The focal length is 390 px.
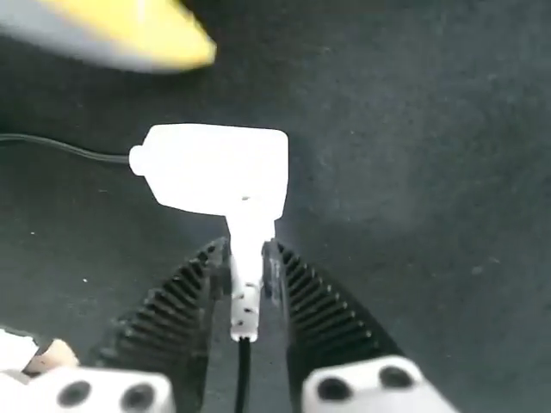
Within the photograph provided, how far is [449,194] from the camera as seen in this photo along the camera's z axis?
16.0cm

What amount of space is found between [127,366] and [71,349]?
0.173m

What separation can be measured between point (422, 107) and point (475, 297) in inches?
3.85

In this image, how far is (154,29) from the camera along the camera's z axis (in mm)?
107

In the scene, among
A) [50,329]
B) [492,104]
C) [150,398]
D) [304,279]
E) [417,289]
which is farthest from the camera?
[50,329]

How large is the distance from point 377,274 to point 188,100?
114mm

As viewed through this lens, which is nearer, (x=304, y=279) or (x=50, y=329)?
(x=304, y=279)

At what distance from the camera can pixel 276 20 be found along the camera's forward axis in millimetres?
134

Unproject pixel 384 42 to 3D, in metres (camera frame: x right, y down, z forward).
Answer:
(0.039, -0.055, 0.135)

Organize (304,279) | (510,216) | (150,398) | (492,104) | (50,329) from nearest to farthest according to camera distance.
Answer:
(150,398)
(304,279)
(492,104)
(510,216)
(50,329)

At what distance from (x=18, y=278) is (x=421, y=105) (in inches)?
8.13

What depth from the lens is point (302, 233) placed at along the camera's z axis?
174mm

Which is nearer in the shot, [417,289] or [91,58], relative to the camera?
[91,58]

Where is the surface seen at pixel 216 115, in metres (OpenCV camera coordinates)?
(-0.021, -0.033, 0.151)

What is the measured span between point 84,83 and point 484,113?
150 mm

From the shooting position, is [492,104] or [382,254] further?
[382,254]

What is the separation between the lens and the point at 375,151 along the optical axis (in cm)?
15.4

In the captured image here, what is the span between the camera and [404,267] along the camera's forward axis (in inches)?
7.05

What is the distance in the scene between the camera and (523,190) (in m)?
0.157

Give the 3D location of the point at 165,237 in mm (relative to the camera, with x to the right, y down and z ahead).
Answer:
(-49, 16, 181)

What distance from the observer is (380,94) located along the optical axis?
0.143 m

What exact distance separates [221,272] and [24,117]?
10.8cm

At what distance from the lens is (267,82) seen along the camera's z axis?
144 millimetres
